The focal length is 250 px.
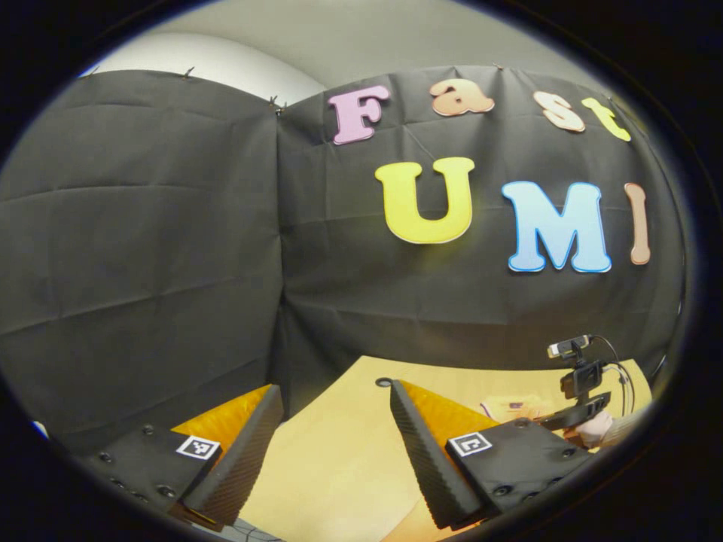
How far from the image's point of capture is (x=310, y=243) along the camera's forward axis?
101.8cm

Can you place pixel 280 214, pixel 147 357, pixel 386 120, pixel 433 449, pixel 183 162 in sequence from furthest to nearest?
pixel 280 214, pixel 386 120, pixel 183 162, pixel 147 357, pixel 433 449

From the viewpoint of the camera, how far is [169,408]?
0.546 metres

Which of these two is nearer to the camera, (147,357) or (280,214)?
(147,357)

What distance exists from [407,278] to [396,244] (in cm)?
14.5

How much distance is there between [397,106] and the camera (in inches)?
32.31

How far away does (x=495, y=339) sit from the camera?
72.4 cm

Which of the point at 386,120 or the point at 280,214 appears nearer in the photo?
the point at 386,120

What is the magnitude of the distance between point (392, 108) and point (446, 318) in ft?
3.327

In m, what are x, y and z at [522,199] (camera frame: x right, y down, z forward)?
(0.558, -0.276, 0.660)

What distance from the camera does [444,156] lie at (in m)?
0.773

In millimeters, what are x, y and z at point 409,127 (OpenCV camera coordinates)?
(213, -664, 812)

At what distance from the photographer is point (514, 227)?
688mm

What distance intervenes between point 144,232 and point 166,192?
189mm

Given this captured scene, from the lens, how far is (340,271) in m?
0.957

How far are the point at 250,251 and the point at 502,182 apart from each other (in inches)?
41.73

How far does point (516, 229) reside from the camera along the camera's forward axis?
0.686 meters

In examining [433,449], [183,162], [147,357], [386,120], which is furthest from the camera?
[386,120]

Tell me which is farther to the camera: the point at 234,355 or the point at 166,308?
the point at 234,355

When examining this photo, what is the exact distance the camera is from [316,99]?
992mm

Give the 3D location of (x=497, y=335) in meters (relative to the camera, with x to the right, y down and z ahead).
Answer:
(0.481, 0.247, 0.720)

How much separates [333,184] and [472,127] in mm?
657

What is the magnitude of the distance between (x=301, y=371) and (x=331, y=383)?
0.570 ft
